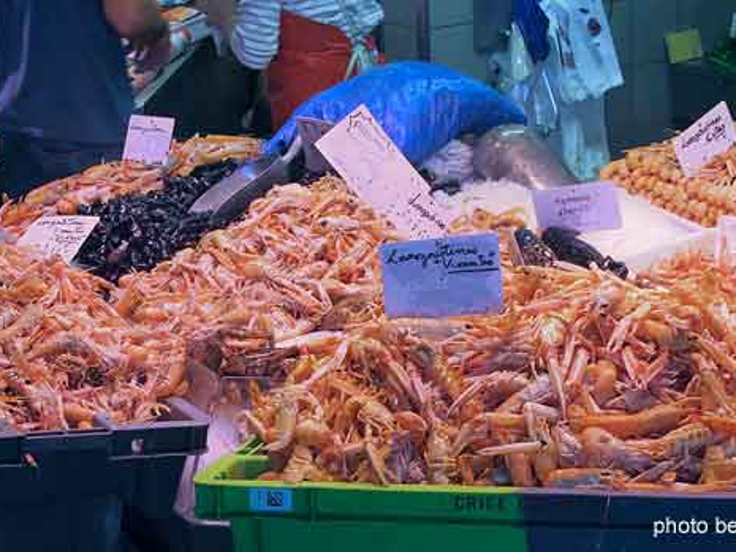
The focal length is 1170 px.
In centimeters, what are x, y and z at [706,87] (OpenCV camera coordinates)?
(226, -126, 775)

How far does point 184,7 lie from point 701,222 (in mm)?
3881

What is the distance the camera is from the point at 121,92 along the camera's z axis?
14.2 ft

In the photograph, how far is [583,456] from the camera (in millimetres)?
1631

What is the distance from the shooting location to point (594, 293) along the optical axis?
6.15 feet

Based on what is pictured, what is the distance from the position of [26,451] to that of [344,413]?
0.58 meters

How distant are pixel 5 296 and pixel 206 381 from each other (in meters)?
0.57

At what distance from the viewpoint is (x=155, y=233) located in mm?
3159

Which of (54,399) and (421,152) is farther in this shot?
(421,152)

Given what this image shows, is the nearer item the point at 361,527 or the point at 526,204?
the point at 361,527

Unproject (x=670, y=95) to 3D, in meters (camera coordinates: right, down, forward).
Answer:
(2.08, -1.24, 7.99)

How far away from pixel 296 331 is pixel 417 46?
496cm

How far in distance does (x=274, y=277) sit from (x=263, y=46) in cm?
342

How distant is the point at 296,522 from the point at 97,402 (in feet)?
2.12

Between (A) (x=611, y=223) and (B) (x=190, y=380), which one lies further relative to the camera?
(A) (x=611, y=223)

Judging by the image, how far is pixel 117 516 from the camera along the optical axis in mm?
2112

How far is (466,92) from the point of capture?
3.82 m

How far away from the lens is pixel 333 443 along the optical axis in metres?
1.70

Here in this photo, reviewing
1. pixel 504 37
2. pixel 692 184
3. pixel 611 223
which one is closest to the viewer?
pixel 611 223

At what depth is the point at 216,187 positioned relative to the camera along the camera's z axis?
340 cm

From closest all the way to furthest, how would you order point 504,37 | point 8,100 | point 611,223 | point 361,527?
point 361,527, point 611,223, point 8,100, point 504,37

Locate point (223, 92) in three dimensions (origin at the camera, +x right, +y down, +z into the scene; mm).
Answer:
(-829, -1058, 6770)

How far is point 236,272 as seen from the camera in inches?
104
